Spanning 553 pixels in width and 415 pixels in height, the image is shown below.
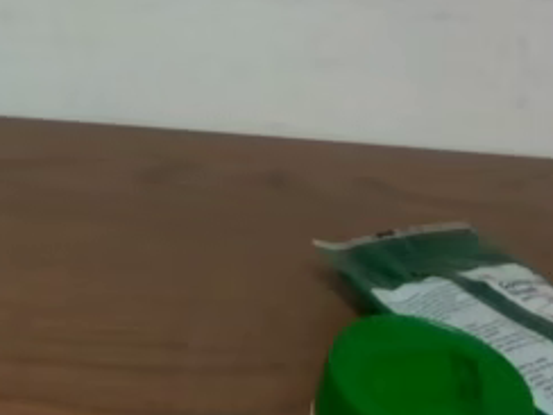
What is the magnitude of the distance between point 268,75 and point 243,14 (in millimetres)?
55

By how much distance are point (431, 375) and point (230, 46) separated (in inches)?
15.36

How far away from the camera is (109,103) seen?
1.978 feet

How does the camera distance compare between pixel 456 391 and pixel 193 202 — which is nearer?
pixel 456 391

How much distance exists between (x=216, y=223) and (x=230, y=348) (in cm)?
12.9

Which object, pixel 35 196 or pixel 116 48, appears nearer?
pixel 35 196

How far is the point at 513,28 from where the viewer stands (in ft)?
2.03

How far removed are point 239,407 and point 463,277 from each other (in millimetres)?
159

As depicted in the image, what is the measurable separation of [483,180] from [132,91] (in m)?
0.28

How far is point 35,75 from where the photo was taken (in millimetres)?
582

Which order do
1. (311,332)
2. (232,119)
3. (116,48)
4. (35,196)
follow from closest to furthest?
(311,332), (35,196), (116,48), (232,119)

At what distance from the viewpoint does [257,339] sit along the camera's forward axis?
1.292 ft

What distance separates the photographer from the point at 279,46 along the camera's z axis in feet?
1.97

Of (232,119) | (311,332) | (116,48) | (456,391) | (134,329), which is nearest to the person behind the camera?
(456,391)

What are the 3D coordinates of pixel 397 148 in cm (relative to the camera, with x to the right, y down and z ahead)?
(9.6, -4.9, 64.9)

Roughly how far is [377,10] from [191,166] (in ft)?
0.61

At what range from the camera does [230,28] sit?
0.59 metres

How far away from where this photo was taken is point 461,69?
0.63 metres

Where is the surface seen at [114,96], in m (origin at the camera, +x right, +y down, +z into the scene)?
(-0.134, -0.093, 0.600)

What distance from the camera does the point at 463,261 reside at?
45.9 cm

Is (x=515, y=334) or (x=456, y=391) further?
(x=515, y=334)

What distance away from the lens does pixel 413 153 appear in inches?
25.34

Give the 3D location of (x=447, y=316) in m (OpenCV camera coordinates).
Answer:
(0.082, 0.054, 0.392)
